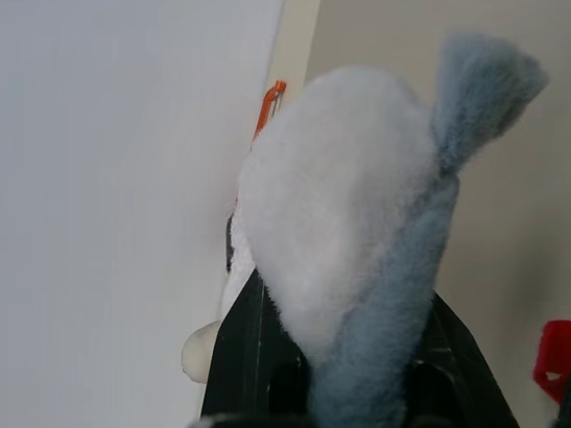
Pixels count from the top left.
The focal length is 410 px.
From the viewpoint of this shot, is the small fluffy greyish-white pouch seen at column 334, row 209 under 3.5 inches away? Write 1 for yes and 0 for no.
1
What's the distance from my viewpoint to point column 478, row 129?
2.4 inches.
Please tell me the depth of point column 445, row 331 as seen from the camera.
2.5 inches.
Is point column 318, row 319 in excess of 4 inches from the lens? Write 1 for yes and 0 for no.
0
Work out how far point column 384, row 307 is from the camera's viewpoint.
2.3 inches.
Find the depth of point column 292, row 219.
2.6 inches.
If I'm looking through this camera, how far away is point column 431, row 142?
2.5 inches.
